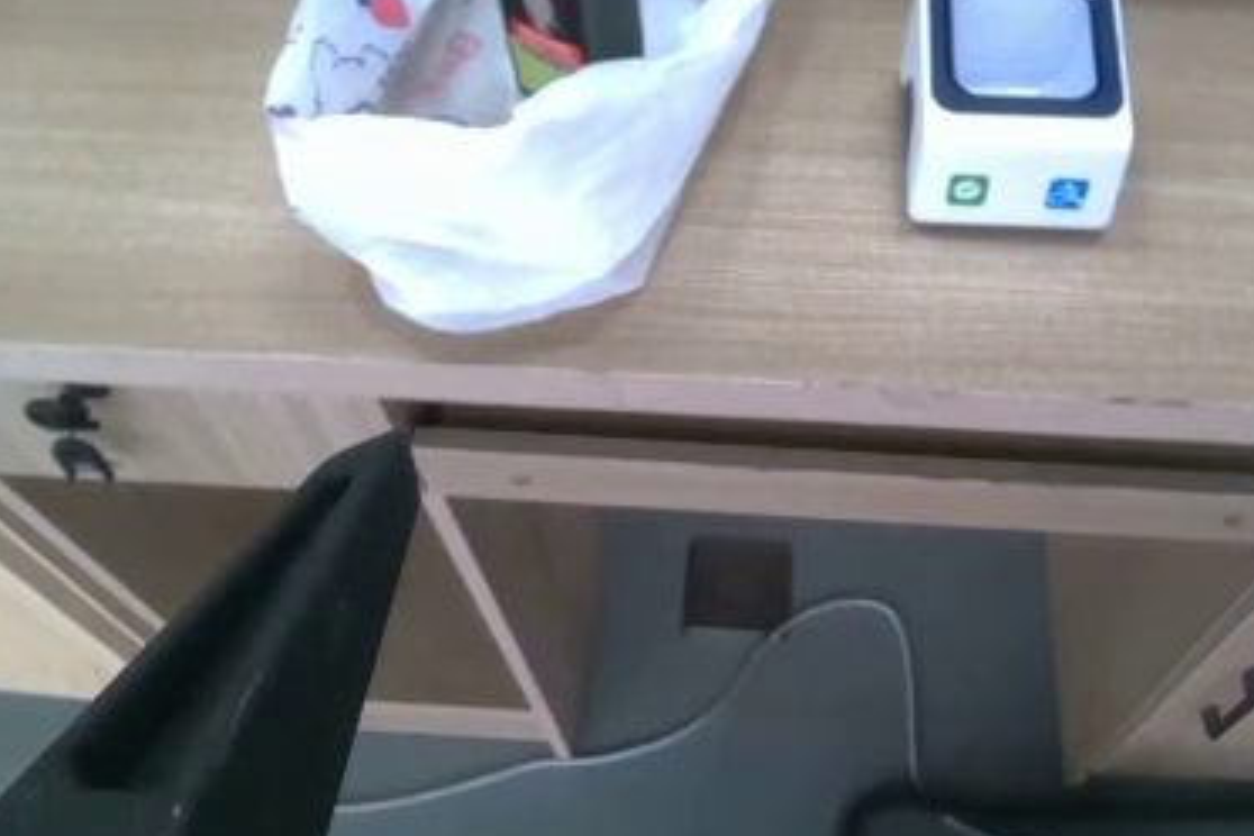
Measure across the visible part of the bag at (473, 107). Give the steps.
Real span ≈ 19.3 cm
Opposite edges: (267, 107), (719, 107)
Apparent span = 719 − 267 = 452 px
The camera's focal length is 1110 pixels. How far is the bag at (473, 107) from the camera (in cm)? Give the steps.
Depth = focal length × real span / apparent span = 1110 × 19.3 / 452 = 47.4 cm
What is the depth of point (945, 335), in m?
0.495
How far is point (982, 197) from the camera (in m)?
0.506
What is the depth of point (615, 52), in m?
0.520
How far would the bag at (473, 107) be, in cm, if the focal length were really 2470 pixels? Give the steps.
Depth = focal length × real span / apparent span = 2470 × 19.3 / 452 = 105.5 cm
